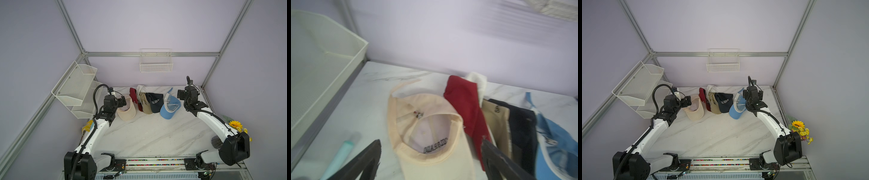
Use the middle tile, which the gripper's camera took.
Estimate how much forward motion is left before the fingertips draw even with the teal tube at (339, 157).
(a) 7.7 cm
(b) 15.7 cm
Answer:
(a) 7.7 cm
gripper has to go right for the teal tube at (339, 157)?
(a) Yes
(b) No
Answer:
(b) No
